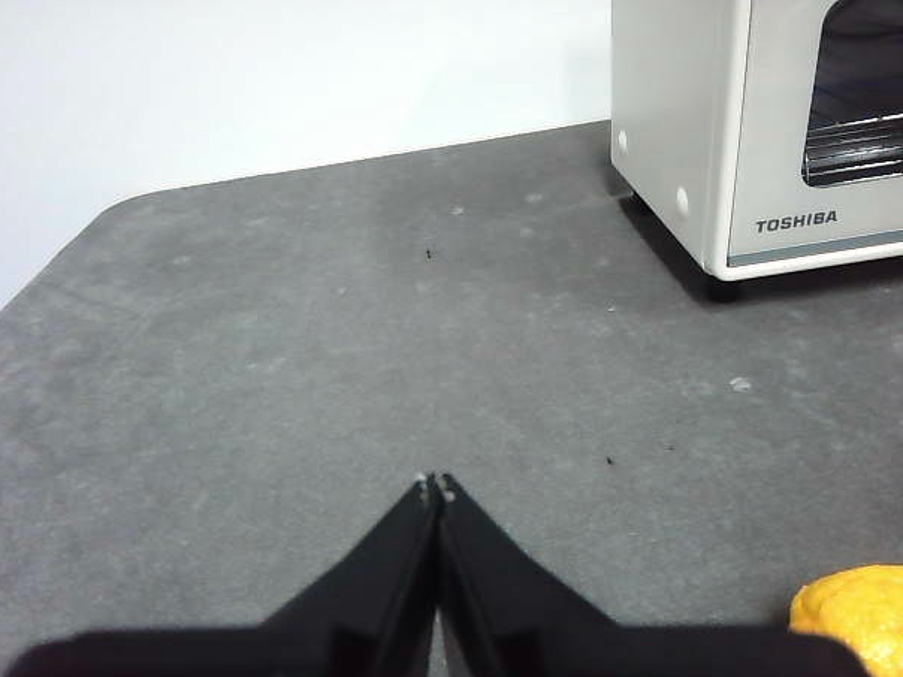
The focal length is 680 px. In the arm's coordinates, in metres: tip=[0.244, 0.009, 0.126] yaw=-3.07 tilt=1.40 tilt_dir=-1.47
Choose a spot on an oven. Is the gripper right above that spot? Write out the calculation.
Oven: pixel (761, 135)
Spot straight below the gripper: below the picture
Gap right in the picture ≈ 0.154 m
Gap up in the picture ≈ 0.245 m
Picture right, in the arm's axes = (cos(yaw), sin(yaw)) = (cos(-3.07), sin(-3.07)) = (-0.997, -0.072)
Picture up, in the arm's axes = (-sin(yaw), cos(yaw)) = (0.072, -0.997)
Move = gap right × picture right + gap up × picture up = 0.154 × (-0.997, -0.072) + 0.245 × (0.072, -0.997) = (-0.136, -0.255) m
Target = tip + move = (0.244, 0.009) + (-0.136, -0.255) = (0.108, -0.246) m
Length of the move = √((-0.136)² + (-0.255)²) = 0.289 m
Lined up (within 0.02 m)? 0.289 ≥ 0.02, so no
